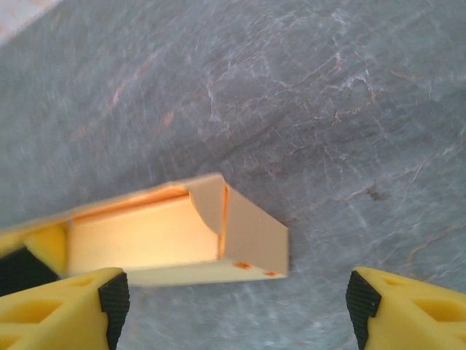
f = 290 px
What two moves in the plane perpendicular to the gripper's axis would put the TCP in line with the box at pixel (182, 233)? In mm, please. Go 31 mm to the left and 29 mm down.
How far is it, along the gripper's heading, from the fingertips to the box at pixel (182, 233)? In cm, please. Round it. 6 cm more.
